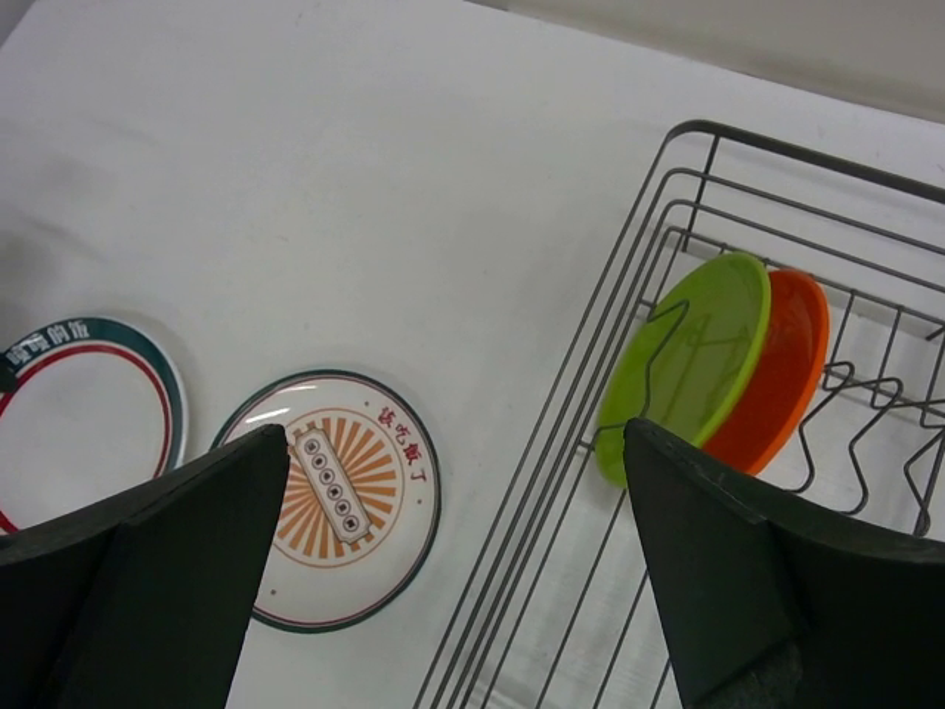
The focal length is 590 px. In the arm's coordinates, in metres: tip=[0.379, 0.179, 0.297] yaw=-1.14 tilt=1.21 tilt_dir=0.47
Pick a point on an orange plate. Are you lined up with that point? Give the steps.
Orange plate: pixel (762, 421)
Where the gripper would land, going straight down: (516, 514)
Offset right in the image ≈ 0.124 m
Offset up in the image ≈ 0.030 m
Image right, in the arm's axes = (cos(yaw), sin(yaw)) = (cos(-1.14), sin(-1.14)) = (0.418, -0.909)
Image up, in the arm's axes = (-sin(yaw), cos(yaw)) = (0.909, 0.418)
Move = offset right × image right + offset up × image up = 0.124 × (0.418, -0.909) + 0.030 × (0.909, 0.418) = (0.079, -0.100) m
New position = tip + move = (0.379, 0.179) + (0.079, -0.100) = (0.458, 0.079) m
Length of the move = √(0.079² + (-0.100)²) = 0.127 m
Lined up (within 0.02 m)? 0.127 ≥ 0.02, so no
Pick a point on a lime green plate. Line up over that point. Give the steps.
Lime green plate: pixel (700, 340)
Where the gripper would land, going straight down: (516, 514)
Offset right in the image ≈ 0.110 m
Offset up in the image ≈ 0.083 m
Image right, in the arm's axes = (cos(yaw), sin(yaw)) = (cos(-1.14), sin(-1.14)) = (0.418, -0.909)
Image up, in the arm's axes = (-sin(yaw), cos(yaw)) = (0.909, 0.418)
Move = offset right × image right + offset up × image up = 0.110 × (0.418, -0.909) + 0.083 × (0.909, 0.418) = (0.121, -0.065) m
New position = tip + move = (0.379, 0.179) + (0.121, -0.065) = (0.500, 0.114) m
Length of the move = √(0.121² + (-0.065)²) = 0.137 m
Lined up already (within 0.02 m)? 0.137 ≥ 0.02, so no
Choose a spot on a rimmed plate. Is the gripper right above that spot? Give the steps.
Rimmed plate: pixel (356, 531)
Where the gripper would land, going straight down: (516, 514)
Offset right in the image ≈ -0.111 m
Offset up in the image ≈ -0.009 m
Image right, in the arm's axes = (cos(yaw), sin(yaw)) = (cos(-1.14), sin(-1.14)) = (0.418, -0.909)
Image up, in the arm's axes = (-sin(yaw), cos(yaw)) = (0.909, 0.418)
Move = offset right × image right + offset up × image up = -0.111 × (0.418, -0.909) + (-0.009) × (0.909, 0.418) = (-0.055, 0.097) m
New position = tip + move = (0.379, 0.179) + (-0.055, 0.097) = (0.324, 0.276) m
Length of the move = √((-0.055)² + 0.097²) = 0.112 m
Lined up (within 0.02 m)? 0.112 ≥ 0.02, so no
